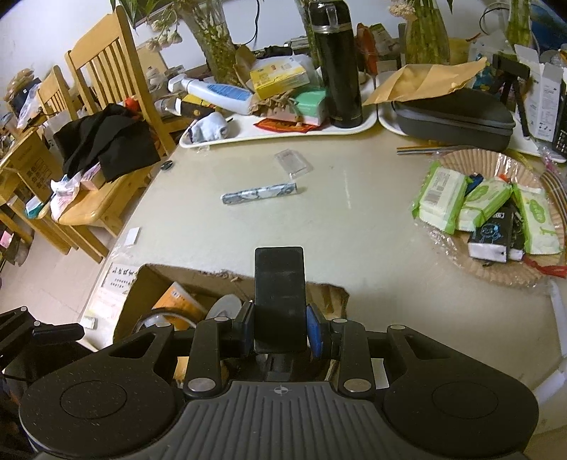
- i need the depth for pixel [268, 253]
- Approx. 15.6 cm
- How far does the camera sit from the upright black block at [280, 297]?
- Approx. 14.2 cm
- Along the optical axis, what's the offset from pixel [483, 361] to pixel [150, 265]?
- Approx. 8.5 cm
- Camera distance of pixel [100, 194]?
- Approx. 62.1 cm
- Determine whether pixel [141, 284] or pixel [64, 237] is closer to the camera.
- Pixel [141, 284]
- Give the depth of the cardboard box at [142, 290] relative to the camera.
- Approx. 28.1 cm
